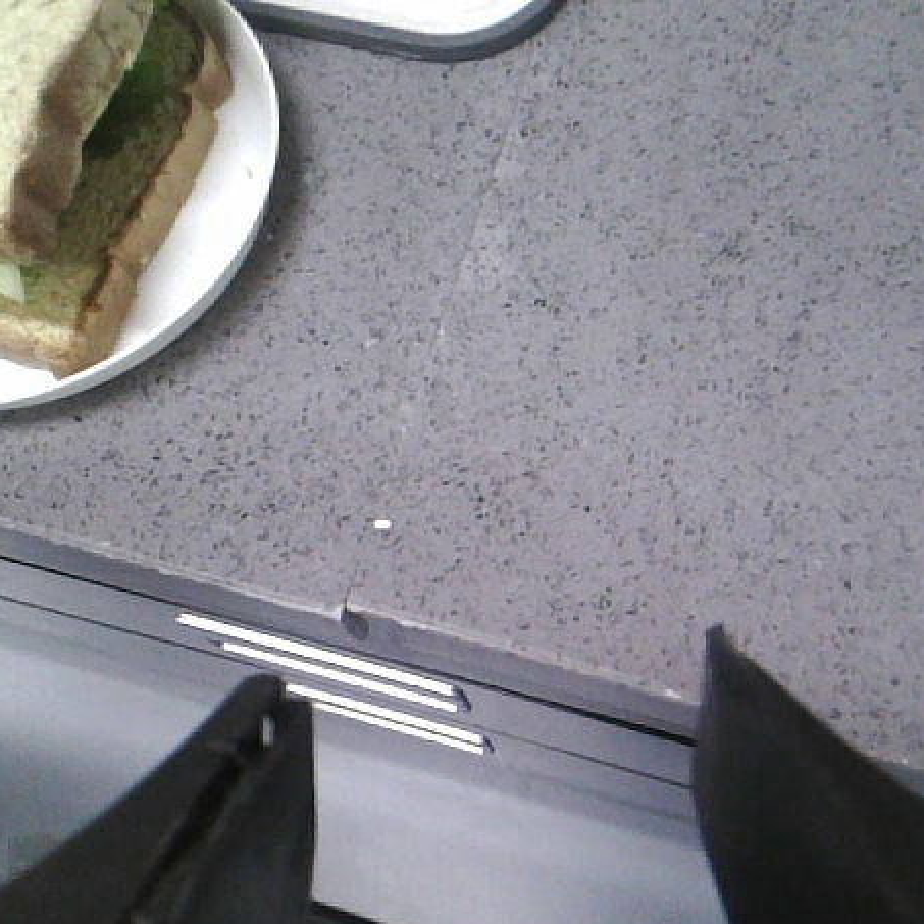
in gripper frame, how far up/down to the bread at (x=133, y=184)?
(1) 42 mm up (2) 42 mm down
1

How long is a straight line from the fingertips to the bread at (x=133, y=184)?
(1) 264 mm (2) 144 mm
1

